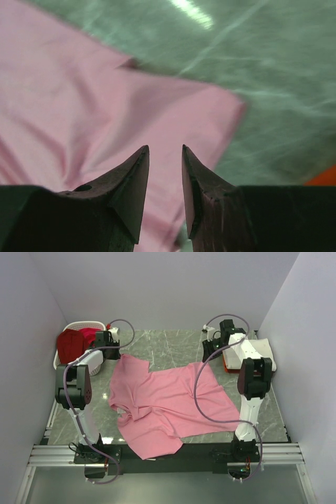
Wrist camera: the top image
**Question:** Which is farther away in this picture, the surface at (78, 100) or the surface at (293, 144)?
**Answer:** The surface at (78, 100)

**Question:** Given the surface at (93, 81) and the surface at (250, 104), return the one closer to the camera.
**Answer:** The surface at (250, 104)

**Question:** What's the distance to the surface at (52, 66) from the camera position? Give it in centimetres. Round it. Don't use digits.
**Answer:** Twenty-five centimetres

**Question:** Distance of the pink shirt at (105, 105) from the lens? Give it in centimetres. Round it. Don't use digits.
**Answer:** Twenty-four centimetres

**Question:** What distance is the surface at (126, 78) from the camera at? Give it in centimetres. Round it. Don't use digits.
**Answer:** Twenty-two centimetres

